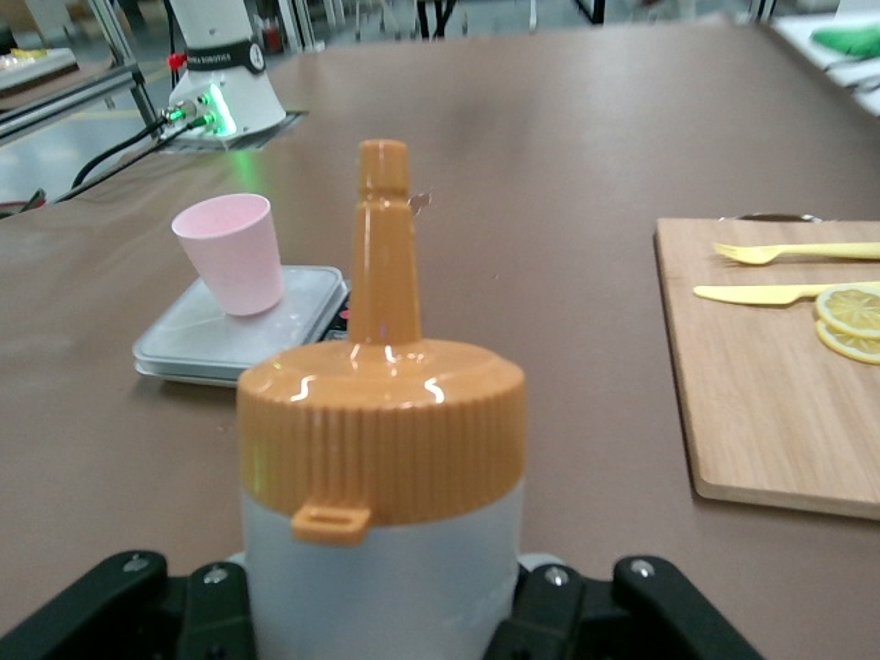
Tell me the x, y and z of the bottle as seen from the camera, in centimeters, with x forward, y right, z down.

(8.0, -0.9, 1.6)

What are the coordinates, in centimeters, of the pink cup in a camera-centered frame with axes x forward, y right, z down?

(40.2, -15.2, -6.9)

